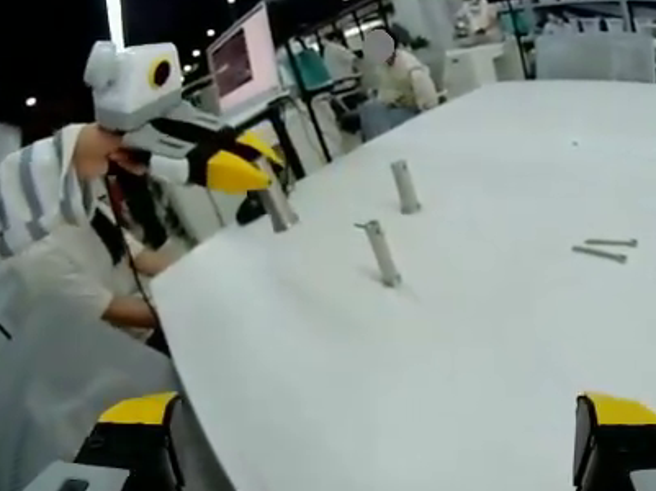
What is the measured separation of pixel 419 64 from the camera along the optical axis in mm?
1966

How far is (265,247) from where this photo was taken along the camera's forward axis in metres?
0.498

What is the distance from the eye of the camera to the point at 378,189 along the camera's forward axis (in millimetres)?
525

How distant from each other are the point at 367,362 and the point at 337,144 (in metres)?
2.164

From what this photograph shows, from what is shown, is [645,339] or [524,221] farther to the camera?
[524,221]

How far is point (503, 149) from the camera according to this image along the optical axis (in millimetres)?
489

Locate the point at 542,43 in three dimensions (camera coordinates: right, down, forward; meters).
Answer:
(0.686, -0.683, 0.848)

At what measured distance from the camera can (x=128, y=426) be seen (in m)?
0.079

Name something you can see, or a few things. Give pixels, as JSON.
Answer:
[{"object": "striped sleeve", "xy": [12, 198]}]

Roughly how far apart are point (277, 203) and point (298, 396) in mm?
148

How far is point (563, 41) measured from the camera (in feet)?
2.534

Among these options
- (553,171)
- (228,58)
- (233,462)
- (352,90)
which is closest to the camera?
(233,462)

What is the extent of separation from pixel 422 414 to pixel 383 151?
58.8cm

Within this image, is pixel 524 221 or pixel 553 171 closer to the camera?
pixel 524 221

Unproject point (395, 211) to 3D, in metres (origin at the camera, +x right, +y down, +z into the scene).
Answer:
(0.086, -0.043, 0.441)

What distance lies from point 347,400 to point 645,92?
945mm

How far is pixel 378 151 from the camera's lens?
27.76 inches

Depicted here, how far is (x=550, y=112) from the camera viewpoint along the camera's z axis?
577 mm
